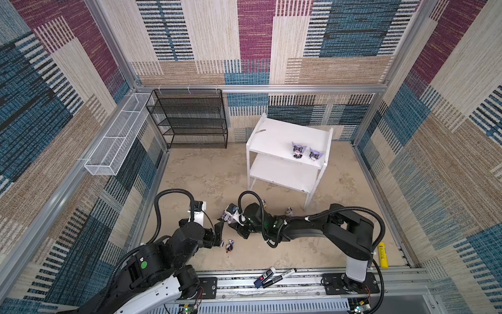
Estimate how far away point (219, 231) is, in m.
0.61
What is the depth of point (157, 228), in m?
0.54
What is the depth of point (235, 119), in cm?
114.4
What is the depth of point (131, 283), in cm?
43.7
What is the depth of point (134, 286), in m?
0.43
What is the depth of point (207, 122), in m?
1.15
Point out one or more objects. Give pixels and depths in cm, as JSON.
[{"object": "purple hood Kuromi figure", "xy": [314, 155], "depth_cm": 68.0}, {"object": "white wire mesh basket", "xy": [126, 127], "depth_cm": 82.3}, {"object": "black wire mesh shelf", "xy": [187, 122], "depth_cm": 114.0}]
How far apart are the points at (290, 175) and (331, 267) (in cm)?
40.7
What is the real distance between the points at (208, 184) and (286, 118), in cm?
56.9
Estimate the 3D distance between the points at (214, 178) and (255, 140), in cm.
40.6
